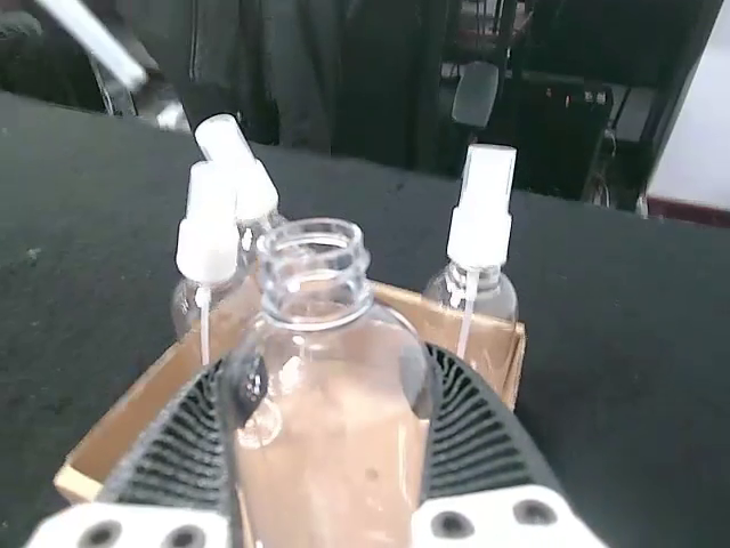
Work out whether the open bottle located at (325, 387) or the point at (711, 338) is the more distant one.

Between the open bottle located at (325, 387) and the point at (711, 338), the one lying at greater depth is the point at (711, 338).

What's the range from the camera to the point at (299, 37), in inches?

The point at (299, 37) has a depth from the camera of 21.6 inches.

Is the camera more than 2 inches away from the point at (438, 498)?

yes

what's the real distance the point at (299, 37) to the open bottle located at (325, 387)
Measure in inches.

The distance from the point at (299, 37) to the open bottle located at (325, 387) is 20.7 inches.

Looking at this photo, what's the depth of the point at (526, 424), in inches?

The camera sees the point at (526, 424) at a depth of 10.4 inches.

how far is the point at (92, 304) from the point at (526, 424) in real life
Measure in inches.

The actual distance between the point at (526, 424) and the point at (92, 304) is close to 10.5 inches.

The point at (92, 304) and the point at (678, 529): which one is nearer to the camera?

Of the point at (678, 529) and the point at (92, 304), the one nearer the lens is the point at (678, 529).

